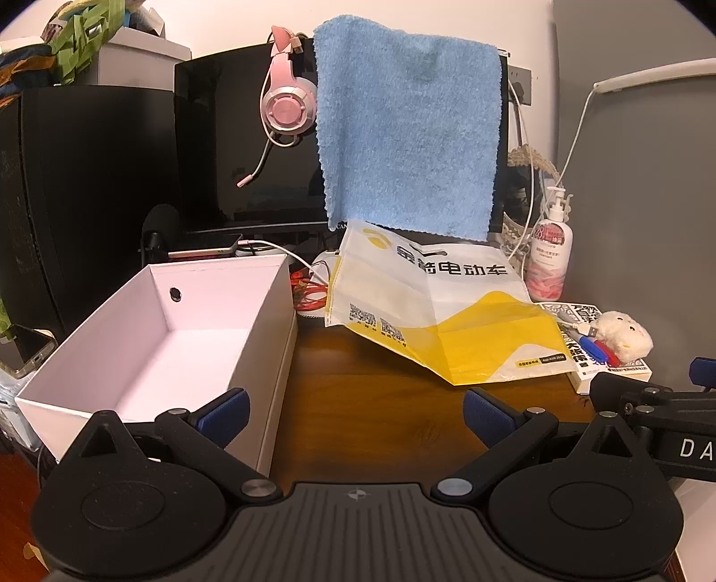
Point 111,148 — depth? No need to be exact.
Around 35 cm.
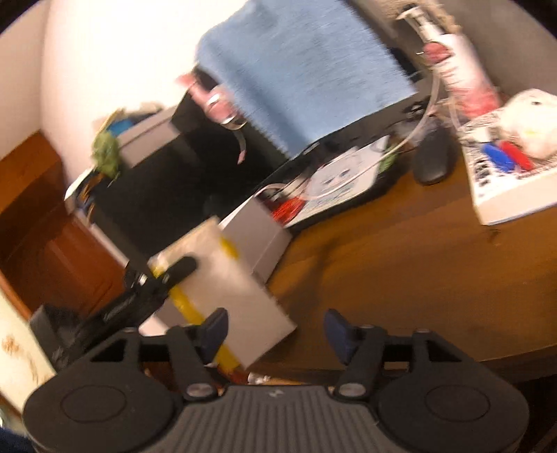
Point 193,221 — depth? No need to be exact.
Around 68 cm.
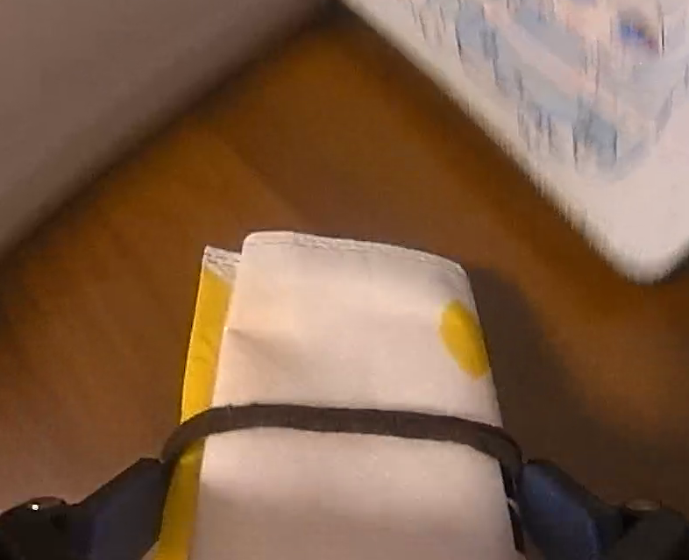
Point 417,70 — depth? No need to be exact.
Around 30 cm.
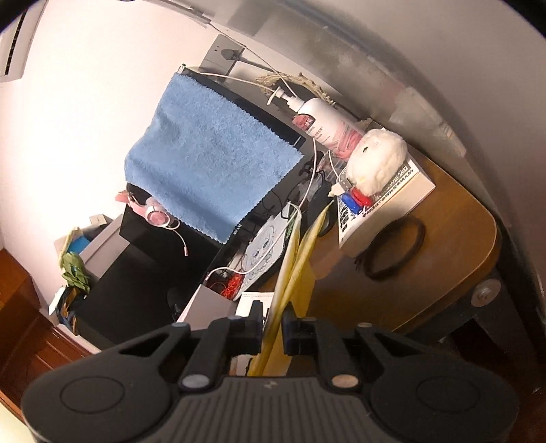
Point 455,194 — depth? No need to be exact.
Around 17 cm.
